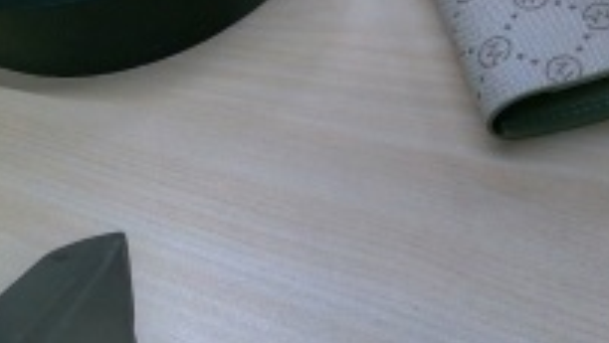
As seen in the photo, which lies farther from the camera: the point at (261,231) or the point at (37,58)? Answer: The point at (37,58) is deeper.
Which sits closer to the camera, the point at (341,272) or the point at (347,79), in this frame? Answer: The point at (341,272), I think.
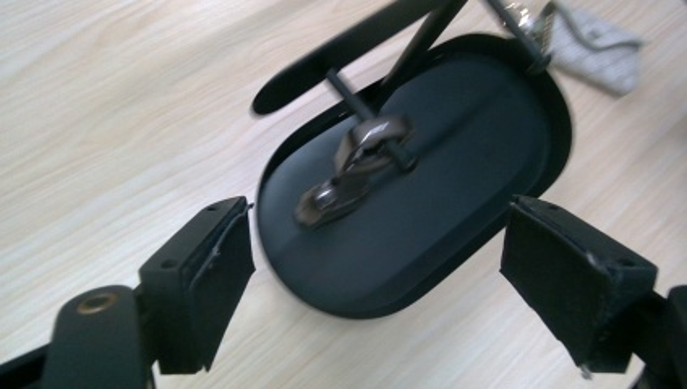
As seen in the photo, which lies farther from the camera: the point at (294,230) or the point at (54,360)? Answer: The point at (294,230) is deeper.
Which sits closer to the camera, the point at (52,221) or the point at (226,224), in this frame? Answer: The point at (226,224), I think.
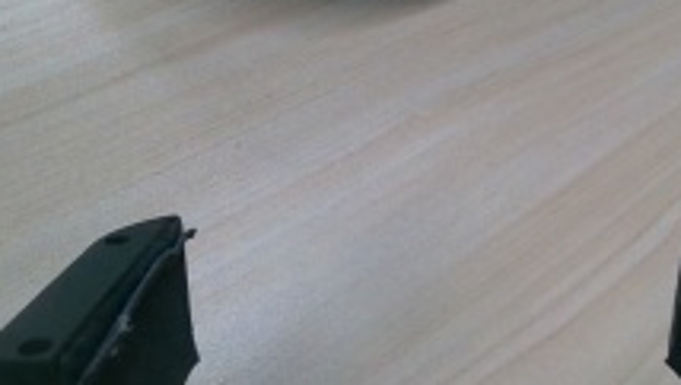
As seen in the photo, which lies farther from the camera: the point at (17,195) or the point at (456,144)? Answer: The point at (456,144) is deeper.
